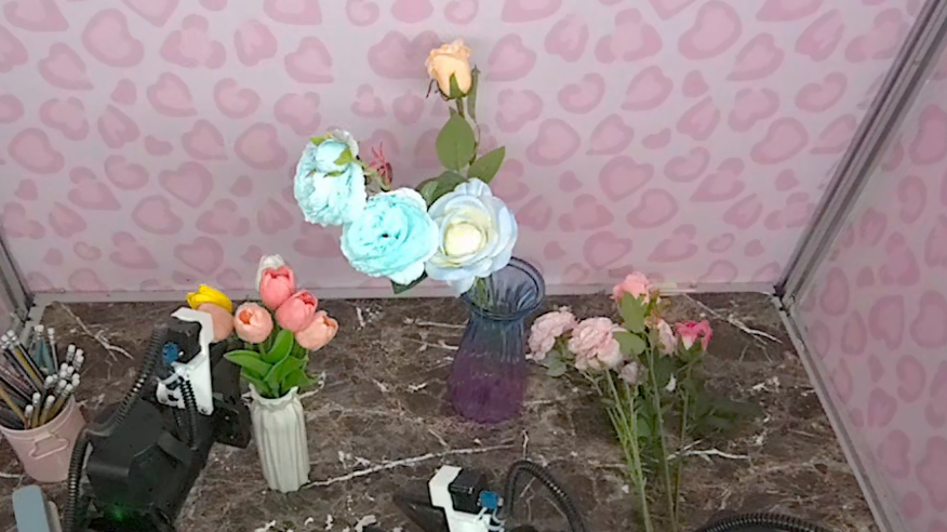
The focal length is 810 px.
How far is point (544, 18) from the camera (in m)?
0.953
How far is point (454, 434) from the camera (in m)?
1.072
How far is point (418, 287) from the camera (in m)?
0.684
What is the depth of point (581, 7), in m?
0.942
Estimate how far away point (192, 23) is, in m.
0.956
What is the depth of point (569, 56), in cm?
99.0
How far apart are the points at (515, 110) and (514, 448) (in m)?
0.438
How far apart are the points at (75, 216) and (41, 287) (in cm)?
16.3
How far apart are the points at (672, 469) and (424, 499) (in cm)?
37.0
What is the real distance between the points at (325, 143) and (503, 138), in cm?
53.7
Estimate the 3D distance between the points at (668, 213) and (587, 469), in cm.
40.7
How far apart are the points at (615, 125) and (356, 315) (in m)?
0.445
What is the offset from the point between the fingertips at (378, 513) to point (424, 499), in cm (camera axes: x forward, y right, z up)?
-0.1, 4.7, 1.5
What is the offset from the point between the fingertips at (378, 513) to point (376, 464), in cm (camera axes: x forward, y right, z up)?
20.2, 0.1, 2.5
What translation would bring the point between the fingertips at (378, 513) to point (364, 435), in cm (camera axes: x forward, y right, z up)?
23.3, -1.4, 6.0
